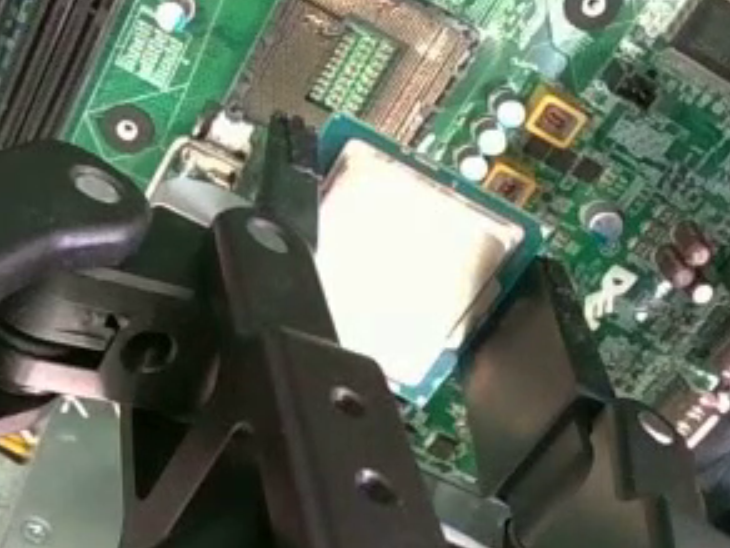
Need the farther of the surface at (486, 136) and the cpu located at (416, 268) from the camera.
That's the surface at (486, 136).

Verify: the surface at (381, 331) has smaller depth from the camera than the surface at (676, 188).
yes

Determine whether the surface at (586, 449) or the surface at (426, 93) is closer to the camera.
Pretty sure it's the surface at (586, 449).

